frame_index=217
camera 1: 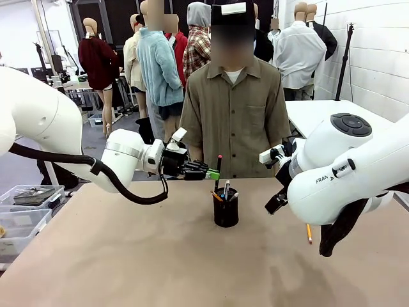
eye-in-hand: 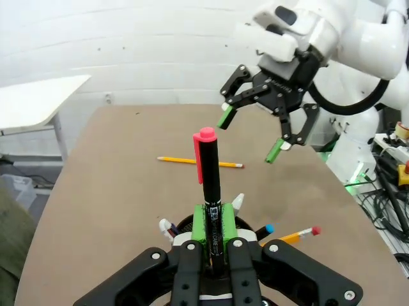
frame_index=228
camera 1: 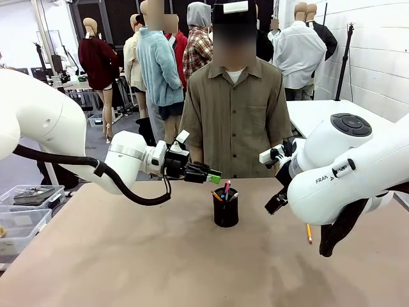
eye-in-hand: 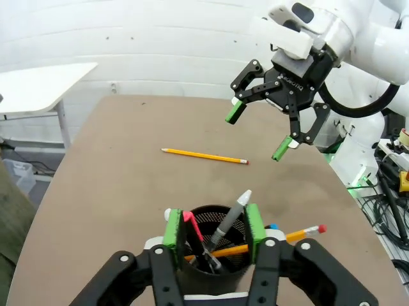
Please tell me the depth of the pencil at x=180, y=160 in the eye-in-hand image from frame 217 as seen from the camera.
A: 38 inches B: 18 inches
B: 18 inches
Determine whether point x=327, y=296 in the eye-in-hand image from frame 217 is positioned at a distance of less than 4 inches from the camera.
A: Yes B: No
A: Yes
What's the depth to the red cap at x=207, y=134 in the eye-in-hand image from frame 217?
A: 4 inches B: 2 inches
A: 4 inches
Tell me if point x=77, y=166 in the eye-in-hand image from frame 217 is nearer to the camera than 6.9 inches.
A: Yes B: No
B: No
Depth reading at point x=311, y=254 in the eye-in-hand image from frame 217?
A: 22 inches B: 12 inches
B: 12 inches
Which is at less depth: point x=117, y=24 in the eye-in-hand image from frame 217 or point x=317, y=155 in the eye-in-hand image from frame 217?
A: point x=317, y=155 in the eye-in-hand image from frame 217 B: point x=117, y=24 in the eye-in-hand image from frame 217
A: point x=317, y=155 in the eye-in-hand image from frame 217
